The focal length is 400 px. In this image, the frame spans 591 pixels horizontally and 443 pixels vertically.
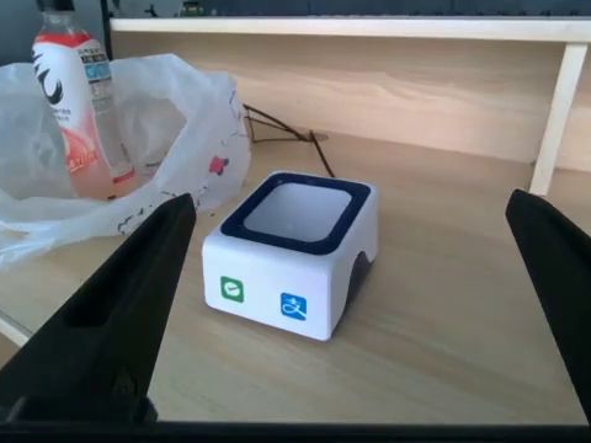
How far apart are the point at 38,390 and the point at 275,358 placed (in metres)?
0.211

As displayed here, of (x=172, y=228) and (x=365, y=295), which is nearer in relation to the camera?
(x=172, y=228)

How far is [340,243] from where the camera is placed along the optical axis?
0.263 m

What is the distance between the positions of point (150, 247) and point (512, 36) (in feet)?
1.392

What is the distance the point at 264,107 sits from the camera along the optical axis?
2.404 feet

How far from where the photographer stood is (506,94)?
19.69 inches

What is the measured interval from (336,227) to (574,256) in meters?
0.195

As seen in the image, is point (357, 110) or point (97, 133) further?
point (357, 110)

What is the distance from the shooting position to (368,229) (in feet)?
1.011

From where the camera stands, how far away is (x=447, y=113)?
55.5 cm

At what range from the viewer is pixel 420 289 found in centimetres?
31.3

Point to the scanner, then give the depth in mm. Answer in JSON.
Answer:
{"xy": [289, 251], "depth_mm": 261}

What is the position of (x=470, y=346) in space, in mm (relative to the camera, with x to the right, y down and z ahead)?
(117, 83, 260)

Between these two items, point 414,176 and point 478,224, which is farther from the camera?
point 414,176

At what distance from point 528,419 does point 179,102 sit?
503 mm

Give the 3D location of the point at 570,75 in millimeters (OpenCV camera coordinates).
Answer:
(276, -147, 381)

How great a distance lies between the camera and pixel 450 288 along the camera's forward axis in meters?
0.312

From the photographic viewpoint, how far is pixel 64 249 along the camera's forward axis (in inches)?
15.28
